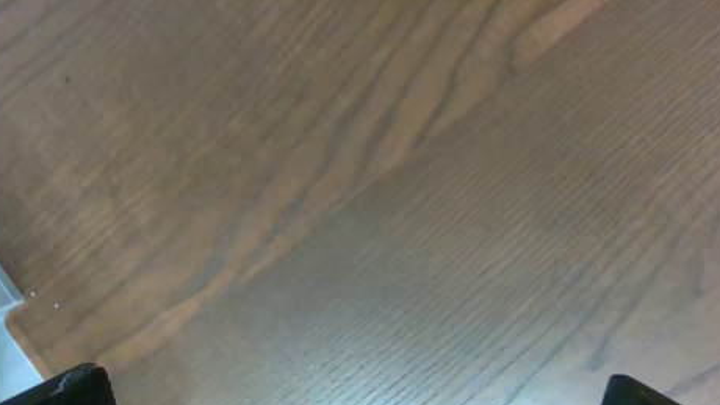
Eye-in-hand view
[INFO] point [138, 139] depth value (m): 0.327
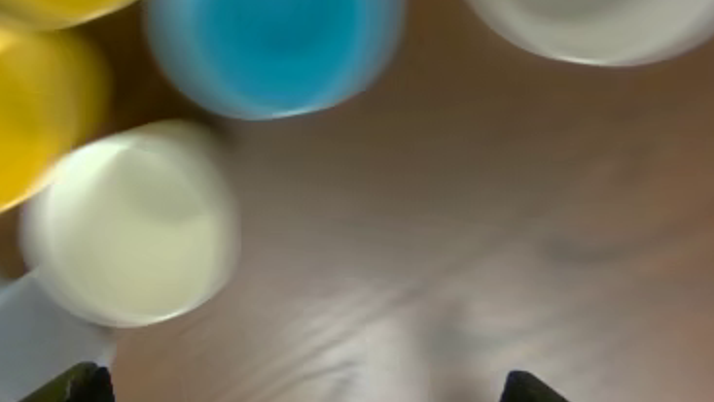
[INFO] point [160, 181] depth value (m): 0.240
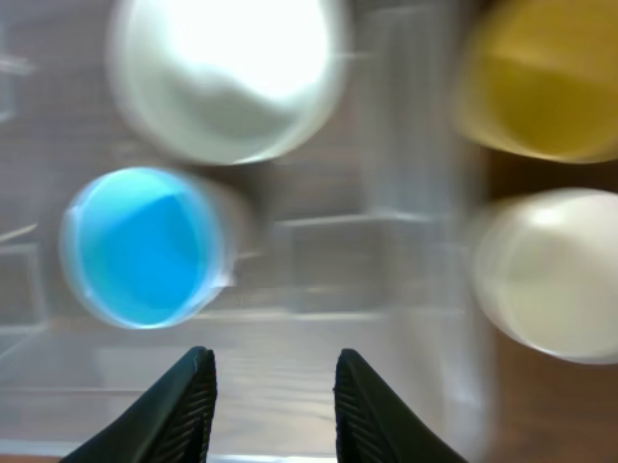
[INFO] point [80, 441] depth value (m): 0.339
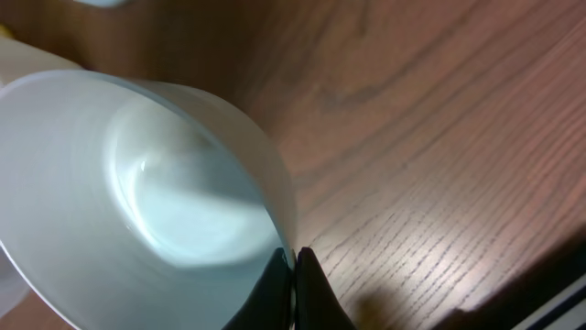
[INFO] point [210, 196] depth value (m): 0.128
